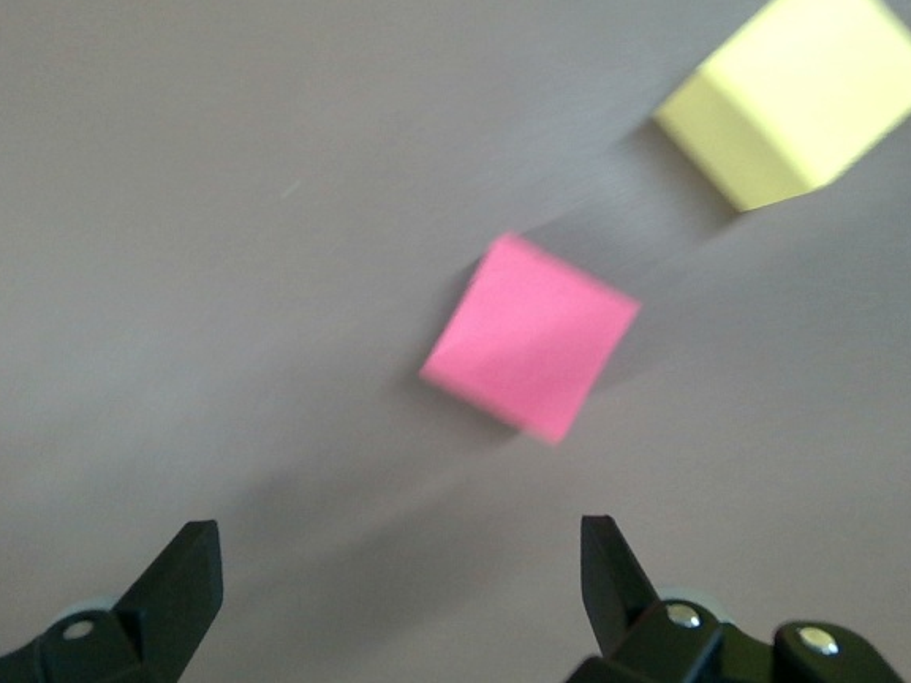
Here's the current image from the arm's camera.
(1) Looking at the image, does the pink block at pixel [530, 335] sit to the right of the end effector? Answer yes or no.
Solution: Yes.
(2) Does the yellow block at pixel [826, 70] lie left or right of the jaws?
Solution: Going by the photo, right.
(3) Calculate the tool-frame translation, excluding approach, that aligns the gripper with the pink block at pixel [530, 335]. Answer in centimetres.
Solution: In gripper coordinates, pointing the fingers straight at the pink block at pixel [530, 335] calls for a shift of 4.5 centimetres to the right and 4.0 centimetres up.
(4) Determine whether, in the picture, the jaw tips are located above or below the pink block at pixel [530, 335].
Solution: In the picture, the jaw tips are below the pink block at pixel [530, 335].
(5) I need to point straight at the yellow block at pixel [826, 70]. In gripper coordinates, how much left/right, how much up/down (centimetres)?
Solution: The gripper should go 15.1 centimetres to the right and 13.8 centimetres up.
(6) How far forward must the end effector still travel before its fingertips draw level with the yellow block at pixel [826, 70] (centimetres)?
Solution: Looks like 7.1 centimetres.
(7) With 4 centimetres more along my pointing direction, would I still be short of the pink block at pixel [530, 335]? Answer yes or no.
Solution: Yes.
